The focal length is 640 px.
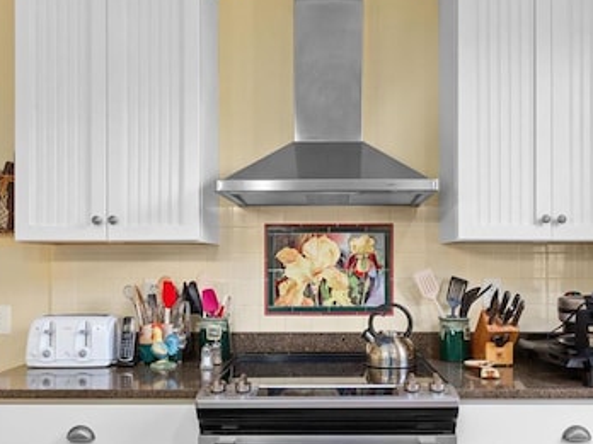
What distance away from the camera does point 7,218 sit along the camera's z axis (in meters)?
2.67

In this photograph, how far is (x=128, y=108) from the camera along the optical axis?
241 cm

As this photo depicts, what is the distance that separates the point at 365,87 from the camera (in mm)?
2729

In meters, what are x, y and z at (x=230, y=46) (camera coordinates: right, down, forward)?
(-0.27, -0.73, 2.76)

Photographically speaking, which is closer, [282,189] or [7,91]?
[282,189]

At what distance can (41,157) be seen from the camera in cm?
242

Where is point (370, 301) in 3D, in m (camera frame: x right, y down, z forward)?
(0.31, 0.34, 2.65)

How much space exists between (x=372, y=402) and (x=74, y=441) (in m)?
0.94

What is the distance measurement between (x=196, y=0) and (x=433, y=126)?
1061 millimetres

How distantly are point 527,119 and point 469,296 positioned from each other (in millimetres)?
709

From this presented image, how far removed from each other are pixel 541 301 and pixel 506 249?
263mm

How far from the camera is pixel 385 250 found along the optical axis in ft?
8.75

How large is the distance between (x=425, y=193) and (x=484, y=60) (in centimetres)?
53

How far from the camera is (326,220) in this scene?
269 centimetres

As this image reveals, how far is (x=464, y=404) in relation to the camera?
1.94 metres

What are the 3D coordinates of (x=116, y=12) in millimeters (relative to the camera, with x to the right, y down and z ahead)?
(-650, -758, 2422)

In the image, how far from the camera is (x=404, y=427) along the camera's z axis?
189 centimetres

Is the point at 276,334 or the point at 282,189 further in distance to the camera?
the point at 276,334

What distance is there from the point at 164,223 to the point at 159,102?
0.44m

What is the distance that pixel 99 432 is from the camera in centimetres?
201
